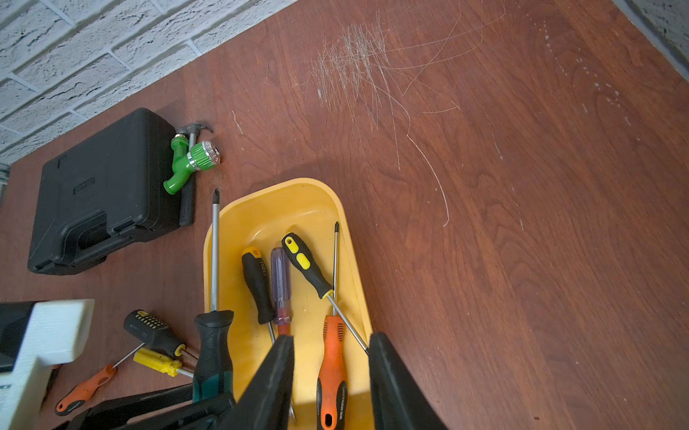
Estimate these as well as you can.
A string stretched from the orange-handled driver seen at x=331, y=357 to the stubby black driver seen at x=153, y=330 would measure 243 mm.
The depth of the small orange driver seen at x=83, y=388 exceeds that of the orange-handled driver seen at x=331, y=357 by 86 mm.
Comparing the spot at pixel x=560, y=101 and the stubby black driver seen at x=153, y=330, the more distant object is the stubby black driver seen at x=153, y=330.
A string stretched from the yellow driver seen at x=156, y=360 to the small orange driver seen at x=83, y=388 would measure 125 mm.
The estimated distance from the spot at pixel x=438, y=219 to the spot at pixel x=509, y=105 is 155 mm.
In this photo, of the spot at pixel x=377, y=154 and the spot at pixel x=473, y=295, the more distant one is the spot at pixel x=377, y=154.
